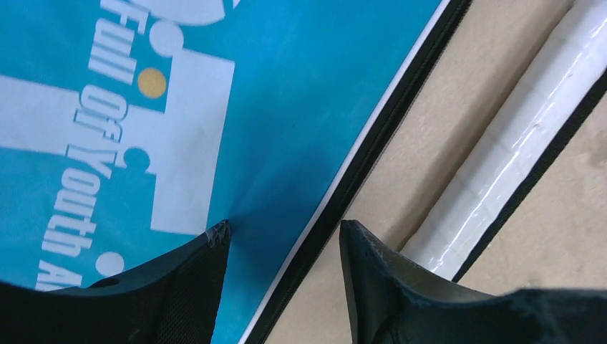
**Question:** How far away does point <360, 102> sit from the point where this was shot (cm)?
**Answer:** 14.2cm

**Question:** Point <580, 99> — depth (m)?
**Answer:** 0.136m

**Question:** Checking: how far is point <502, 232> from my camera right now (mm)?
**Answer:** 176mm

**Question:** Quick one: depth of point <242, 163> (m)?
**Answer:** 0.144m

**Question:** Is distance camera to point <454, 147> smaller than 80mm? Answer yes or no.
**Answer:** no

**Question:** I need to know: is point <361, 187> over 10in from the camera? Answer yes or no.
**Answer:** no

